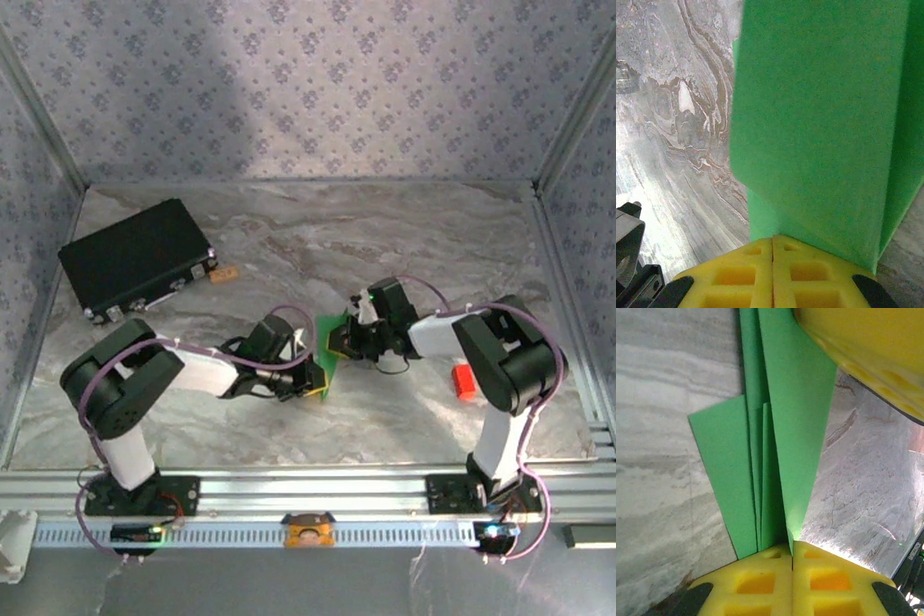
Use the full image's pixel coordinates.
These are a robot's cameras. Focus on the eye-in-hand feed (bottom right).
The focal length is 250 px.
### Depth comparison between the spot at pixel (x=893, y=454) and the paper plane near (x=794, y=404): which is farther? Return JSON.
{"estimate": "spot at pixel (x=893, y=454)"}

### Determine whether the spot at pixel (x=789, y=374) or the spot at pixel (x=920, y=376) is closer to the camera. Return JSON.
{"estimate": "spot at pixel (x=920, y=376)"}

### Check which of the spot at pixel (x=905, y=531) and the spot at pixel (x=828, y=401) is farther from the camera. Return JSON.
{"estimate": "spot at pixel (x=905, y=531)"}

